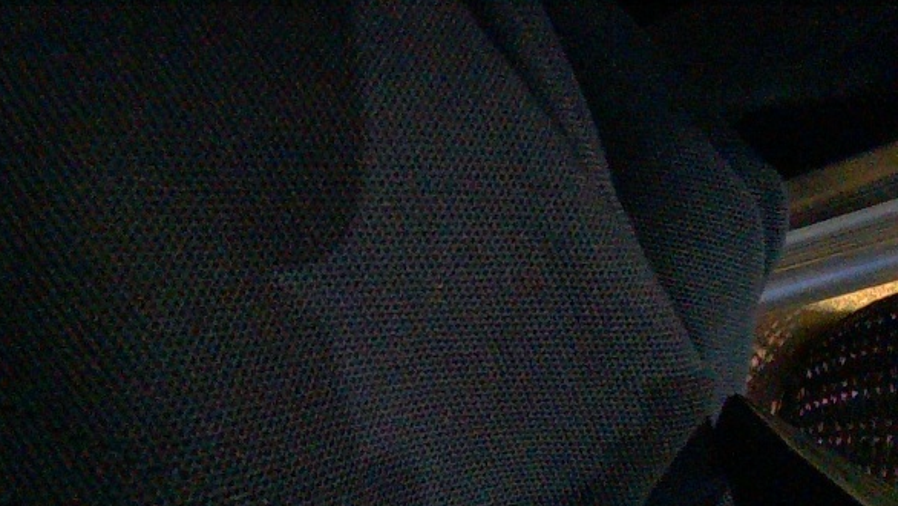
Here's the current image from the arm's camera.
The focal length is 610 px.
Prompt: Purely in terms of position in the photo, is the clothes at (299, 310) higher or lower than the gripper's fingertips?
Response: higher

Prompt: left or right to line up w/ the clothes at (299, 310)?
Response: left

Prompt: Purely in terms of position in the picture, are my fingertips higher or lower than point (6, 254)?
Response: lower

